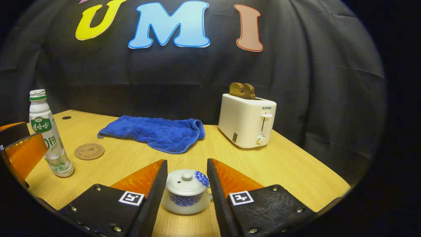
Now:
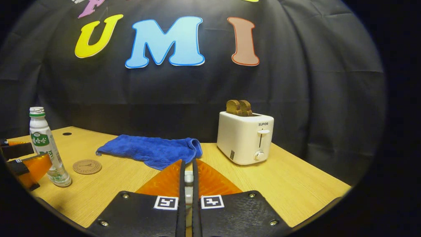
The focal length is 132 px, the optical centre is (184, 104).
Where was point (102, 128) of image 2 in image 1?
[103, 110]
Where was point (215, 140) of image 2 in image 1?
[216, 123]
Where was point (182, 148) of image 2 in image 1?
[185, 129]
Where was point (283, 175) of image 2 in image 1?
[283, 160]
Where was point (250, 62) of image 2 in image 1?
[254, 48]
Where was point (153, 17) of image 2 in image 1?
[159, 0]
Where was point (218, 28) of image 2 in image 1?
[224, 13]
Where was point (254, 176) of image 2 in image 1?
[256, 160]
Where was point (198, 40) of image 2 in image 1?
[203, 23]
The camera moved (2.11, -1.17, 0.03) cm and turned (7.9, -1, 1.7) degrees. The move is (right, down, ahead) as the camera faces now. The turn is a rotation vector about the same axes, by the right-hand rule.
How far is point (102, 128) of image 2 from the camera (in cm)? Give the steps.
Same point in image 1: (103, 110)
Lens distortion: too large to triangulate
Depth by eye ≈ 58.0 cm
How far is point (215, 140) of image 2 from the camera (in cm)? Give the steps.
Same point in image 1: (216, 123)
Lens distortion: too large to triangulate
Depth by eye ≈ 57.3 cm
